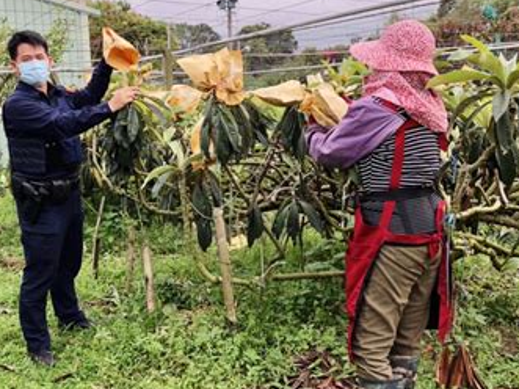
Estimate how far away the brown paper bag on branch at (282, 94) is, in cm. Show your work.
Edges: (255, 97), (304, 84)
True size ≈ 20.4 cm
Apparent size = √((304 − 255)² + (97 − 84)²) = 51 px
Focal length ≈ 660 px
Depth = focal length × true size / apparent size = 660 × 20.4 / 51 = 264.0 cm
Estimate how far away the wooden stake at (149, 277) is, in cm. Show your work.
Edges: (145, 242), (152, 312)
True size ≈ 37.7 cm
Apparent size = √((152 − 145)² + (312 − 242)²) = 70 px
Depth = focal length × true size / apparent size = 660 × 37.7 / 70 = 355.5 cm
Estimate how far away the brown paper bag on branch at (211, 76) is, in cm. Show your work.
Edges: (176, 62), (243, 62)
True size ≈ 26.7 cm
Apparent size = 243 − 176 = 67 px
Depth = focal length × true size / apparent size = 660 × 26.7 / 67 = 263.0 cm
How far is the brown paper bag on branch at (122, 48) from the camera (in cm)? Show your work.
Edges: (101, 31), (140, 60)
True size ≈ 20.3 cm
Apparent size = √((140 − 101)² + (60 − 31)²) = 49 px
Depth = focal length × true size / apparent size = 660 × 20.3 / 49 = 273.4 cm
